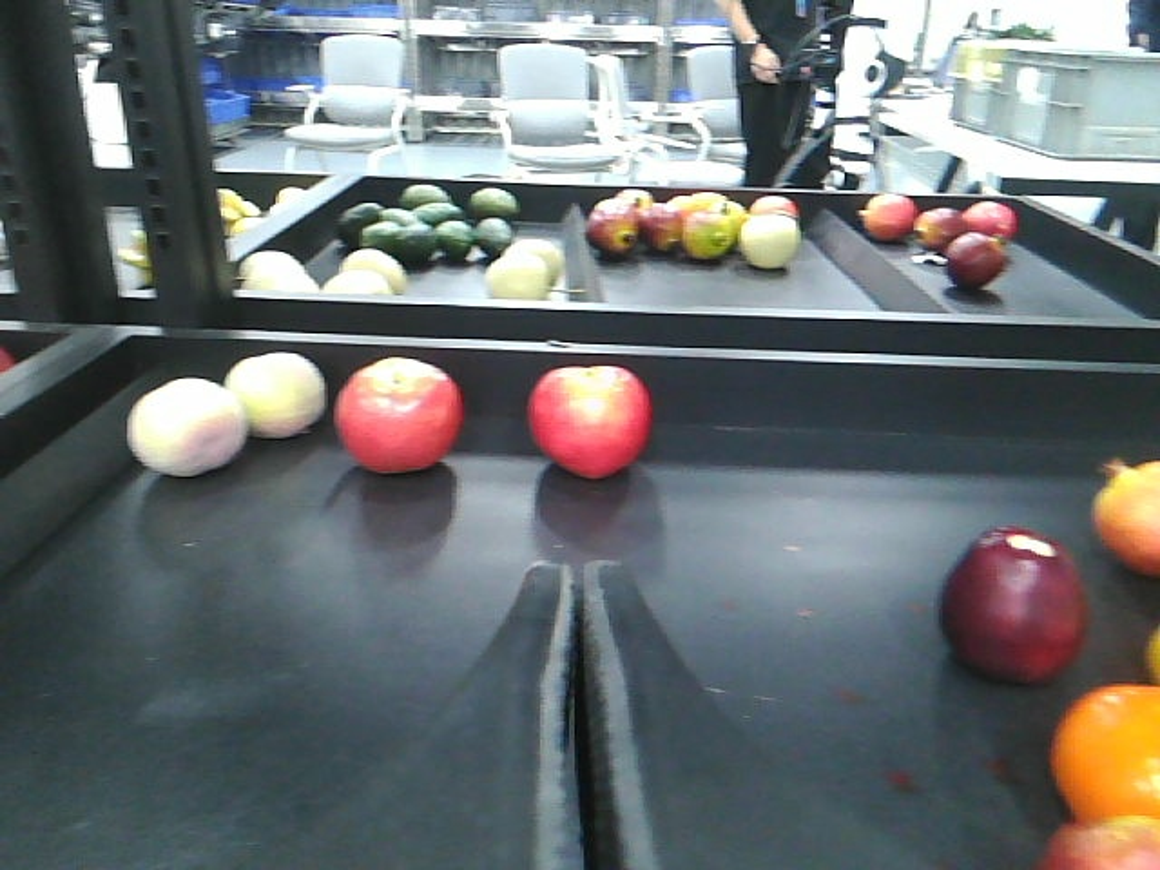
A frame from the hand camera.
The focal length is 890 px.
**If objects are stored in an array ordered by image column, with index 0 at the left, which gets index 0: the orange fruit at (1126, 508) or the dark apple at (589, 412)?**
The dark apple.

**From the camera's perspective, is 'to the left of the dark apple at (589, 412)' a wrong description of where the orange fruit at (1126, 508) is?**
Yes.

